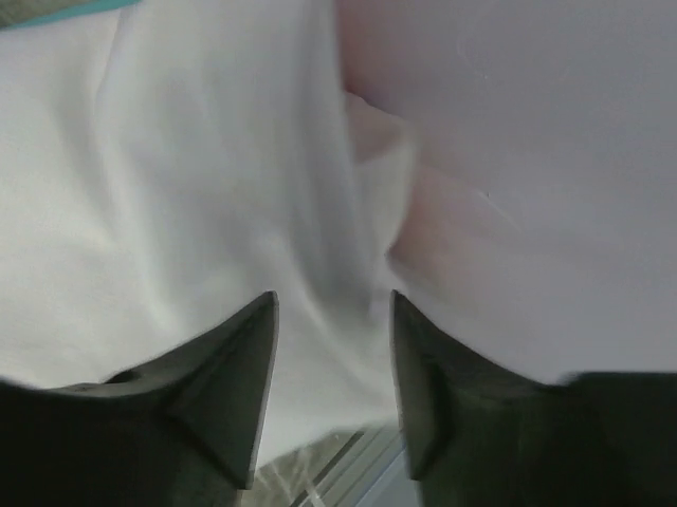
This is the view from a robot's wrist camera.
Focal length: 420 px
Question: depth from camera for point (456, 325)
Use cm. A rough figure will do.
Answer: It's about 29 cm away.

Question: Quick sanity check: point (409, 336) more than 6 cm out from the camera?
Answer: Yes

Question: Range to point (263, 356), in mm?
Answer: I'd say 126 mm.

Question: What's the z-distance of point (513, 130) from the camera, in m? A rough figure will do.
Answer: Roughly 0.14 m.

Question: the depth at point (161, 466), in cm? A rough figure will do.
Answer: Around 6 cm.

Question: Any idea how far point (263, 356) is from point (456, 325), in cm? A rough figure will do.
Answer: My estimate is 19 cm.

